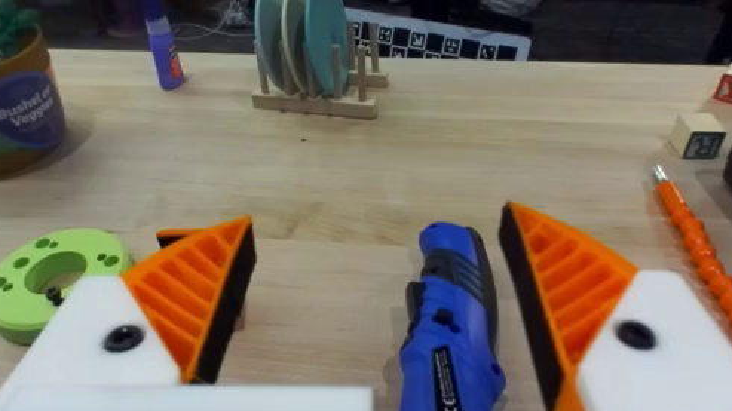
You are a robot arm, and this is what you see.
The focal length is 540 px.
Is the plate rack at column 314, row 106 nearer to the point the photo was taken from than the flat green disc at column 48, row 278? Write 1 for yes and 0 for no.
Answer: 0
